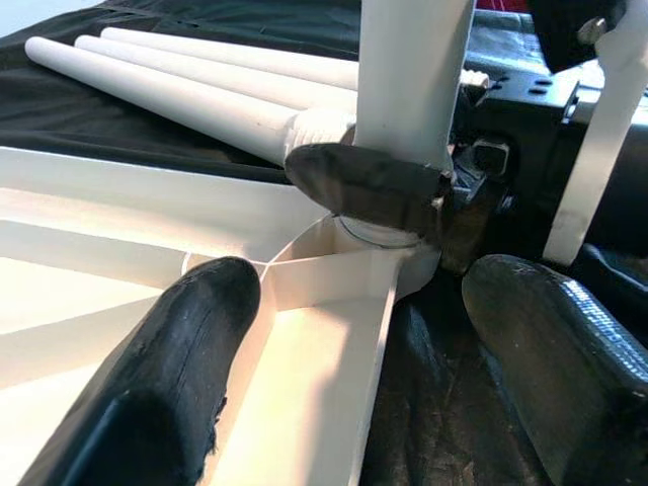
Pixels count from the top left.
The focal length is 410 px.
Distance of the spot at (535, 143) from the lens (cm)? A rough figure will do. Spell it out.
Fourteen centimetres.
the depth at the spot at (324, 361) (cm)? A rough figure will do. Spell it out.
Sixteen centimetres.
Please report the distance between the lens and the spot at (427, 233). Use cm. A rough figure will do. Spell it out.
Sixteen centimetres.
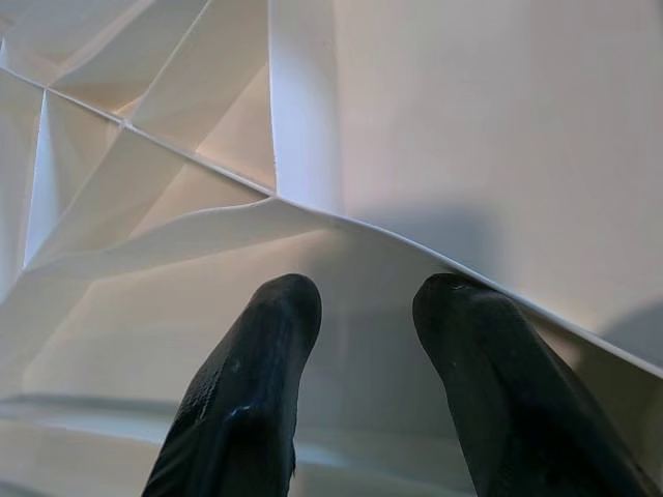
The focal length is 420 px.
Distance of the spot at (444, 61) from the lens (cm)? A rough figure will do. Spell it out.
Twelve centimetres.
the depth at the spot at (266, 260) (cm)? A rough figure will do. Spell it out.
Fourteen centimetres.
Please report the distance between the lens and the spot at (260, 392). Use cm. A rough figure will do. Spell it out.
Six centimetres.
